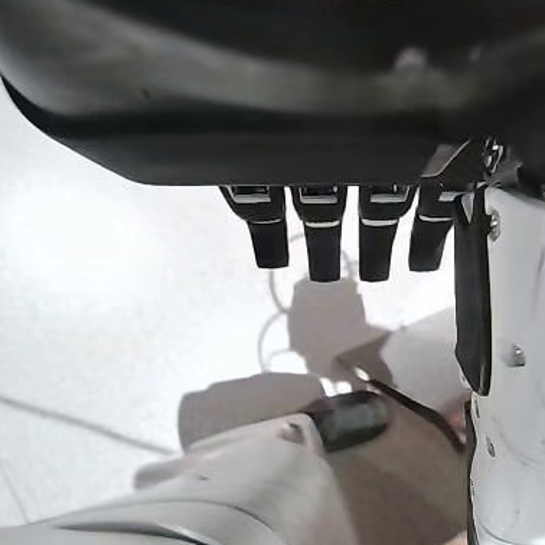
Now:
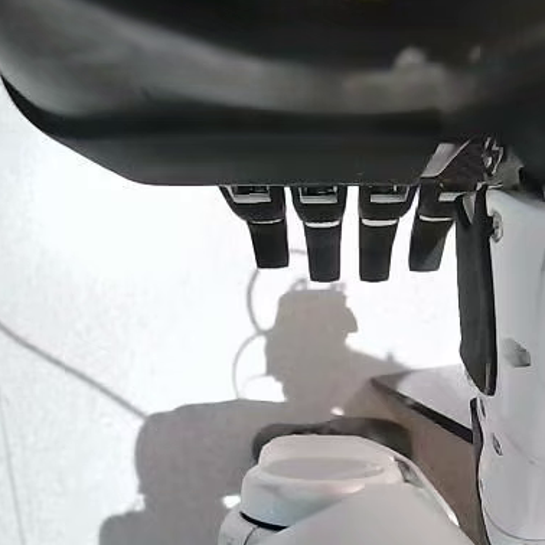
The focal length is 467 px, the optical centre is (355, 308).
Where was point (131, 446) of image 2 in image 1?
[133, 475]
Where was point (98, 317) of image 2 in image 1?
[70, 366]
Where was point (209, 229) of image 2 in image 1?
[151, 258]
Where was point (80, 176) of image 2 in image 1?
[15, 239]
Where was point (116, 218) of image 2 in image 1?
[60, 270]
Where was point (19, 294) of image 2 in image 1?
out of view
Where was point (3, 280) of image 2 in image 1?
out of view
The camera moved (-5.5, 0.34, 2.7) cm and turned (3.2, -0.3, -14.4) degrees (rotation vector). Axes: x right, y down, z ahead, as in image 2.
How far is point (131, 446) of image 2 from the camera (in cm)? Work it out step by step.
In image 1: (133, 475)
Lens distortion: small
Corrected for the turn = (133, 475) rotated by (-3.2, 0.3, 14.4) degrees = (94, 443)
Shift in x = 94 - 131 = -37 px
Pixels from centre = 94 - 355 = -261 px
Depth = (focal length * move right - pixels from centre * move ahead) / shift = (467 * (-5.5) - (-261) * 2.7) / (-37) = (-2568.5 - (-704.7)) / (-37) = -1863.8 / (-37) = 50.4 cm
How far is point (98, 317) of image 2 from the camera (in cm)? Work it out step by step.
In image 1: (70, 366)
Lens distortion: small
Corrected for the turn = (70, 366) rotated by (-3.2, 0.3, 14.4) degrees = (63, 319)
Shift in x = 63 - 98 = -35 px
Pixels from centre = 63 - 355 = -292 px
Depth = (focal length * move right - pixels from centre * move ahead) / shift = (467 * (-5.5) - (-292) * 2.7) / (-35) = (-2568.5 - (-788.4)) / (-35) = -1780.1 / (-35) = 50.9 cm
